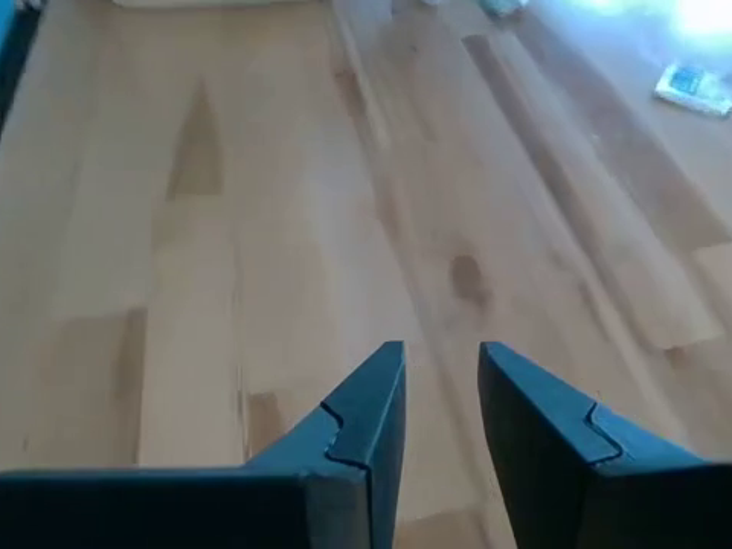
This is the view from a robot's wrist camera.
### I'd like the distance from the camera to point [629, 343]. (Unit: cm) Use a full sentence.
The distance between the lens and point [629, 343] is 22.4 centimetres.

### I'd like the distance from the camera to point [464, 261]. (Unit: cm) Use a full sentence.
The distance between the lens and point [464, 261] is 25.4 centimetres.

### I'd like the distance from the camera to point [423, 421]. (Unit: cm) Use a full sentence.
The distance between the lens and point [423, 421] is 20.7 centimetres.

